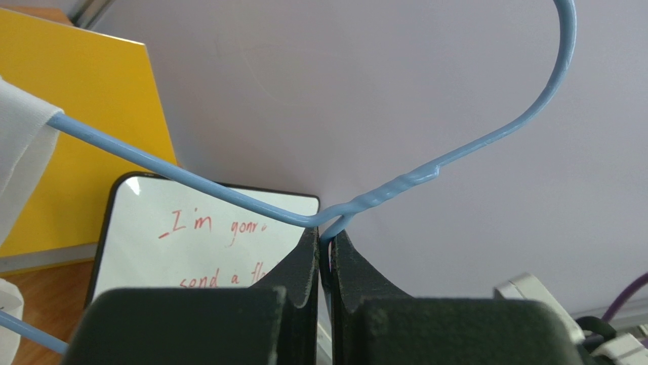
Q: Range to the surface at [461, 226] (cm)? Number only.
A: 63.9
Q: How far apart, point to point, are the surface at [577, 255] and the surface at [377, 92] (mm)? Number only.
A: 481
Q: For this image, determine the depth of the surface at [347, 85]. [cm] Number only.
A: 58.2
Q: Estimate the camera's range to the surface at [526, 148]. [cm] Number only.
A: 55.1
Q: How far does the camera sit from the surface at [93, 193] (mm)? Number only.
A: 399
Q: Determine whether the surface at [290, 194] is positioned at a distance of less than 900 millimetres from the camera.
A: yep
